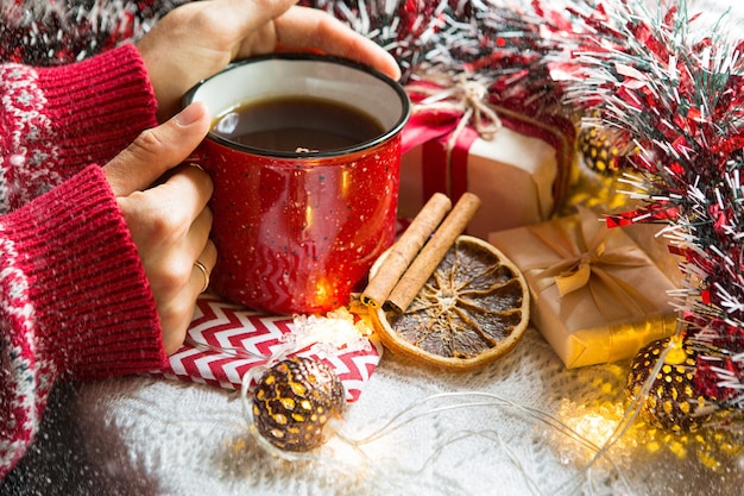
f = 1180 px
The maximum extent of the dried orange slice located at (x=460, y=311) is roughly 0.060 meters.
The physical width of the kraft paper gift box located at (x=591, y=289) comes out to 0.073 meters.
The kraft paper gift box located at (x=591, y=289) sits 0.471 meters from the camera.
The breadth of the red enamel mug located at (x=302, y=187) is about 0.078 meters.
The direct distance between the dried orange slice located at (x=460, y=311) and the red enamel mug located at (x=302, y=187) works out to 0.083 meters.
